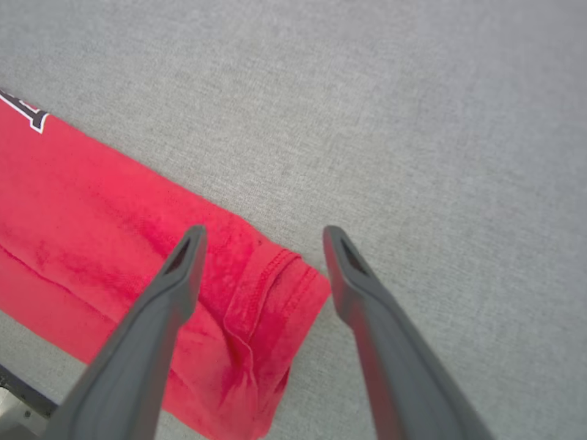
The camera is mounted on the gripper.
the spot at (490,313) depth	0.193 m
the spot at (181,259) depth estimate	0.087 m
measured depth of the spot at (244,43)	0.232 m
